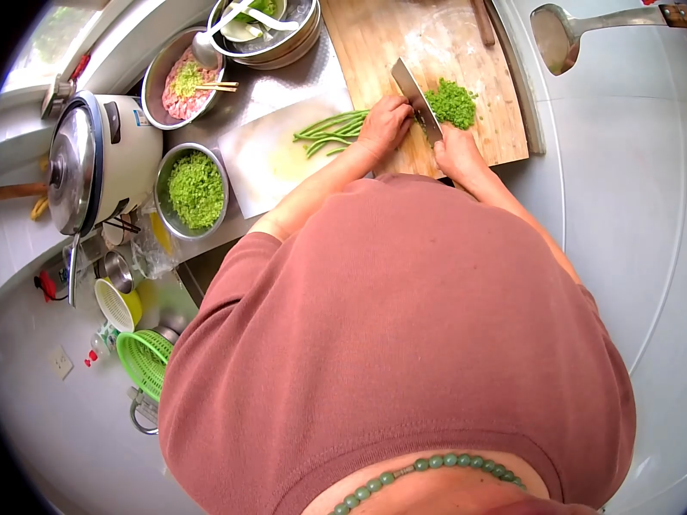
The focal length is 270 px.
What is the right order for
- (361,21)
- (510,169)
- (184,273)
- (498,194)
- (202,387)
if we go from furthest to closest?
(184,273) > (510,169) > (361,21) > (498,194) > (202,387)

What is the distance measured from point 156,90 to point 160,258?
420mm

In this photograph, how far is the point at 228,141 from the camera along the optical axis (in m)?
0.491

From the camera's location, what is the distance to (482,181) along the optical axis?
12.57 inches

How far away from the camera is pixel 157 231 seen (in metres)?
0.551

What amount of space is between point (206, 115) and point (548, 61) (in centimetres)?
64.2

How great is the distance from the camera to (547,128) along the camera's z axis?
372 mm

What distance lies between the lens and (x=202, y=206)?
51.1 cm

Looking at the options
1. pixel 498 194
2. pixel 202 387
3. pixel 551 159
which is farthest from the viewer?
pixel 551 159

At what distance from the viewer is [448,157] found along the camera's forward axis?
34.1cm

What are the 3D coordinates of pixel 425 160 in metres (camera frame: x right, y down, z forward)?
(0.156, -0.189, 0.474)

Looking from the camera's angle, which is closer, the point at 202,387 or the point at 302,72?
the point at 202,387

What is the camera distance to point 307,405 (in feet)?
0.421

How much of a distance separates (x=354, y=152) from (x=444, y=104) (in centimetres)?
20.8

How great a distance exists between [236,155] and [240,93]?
0.141 m

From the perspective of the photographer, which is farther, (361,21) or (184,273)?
(184,273)

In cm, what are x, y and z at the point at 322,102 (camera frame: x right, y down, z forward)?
(-4.9, -30.3, 45.5)

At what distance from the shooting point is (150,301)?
2.218ft

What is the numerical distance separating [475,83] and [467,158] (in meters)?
0.237

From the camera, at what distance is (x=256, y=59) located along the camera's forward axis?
34.3cm

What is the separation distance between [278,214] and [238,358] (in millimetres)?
212

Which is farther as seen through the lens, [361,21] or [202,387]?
[361,21]

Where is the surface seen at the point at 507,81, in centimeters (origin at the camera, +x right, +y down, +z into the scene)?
(33.2, -37.5, 38.1)
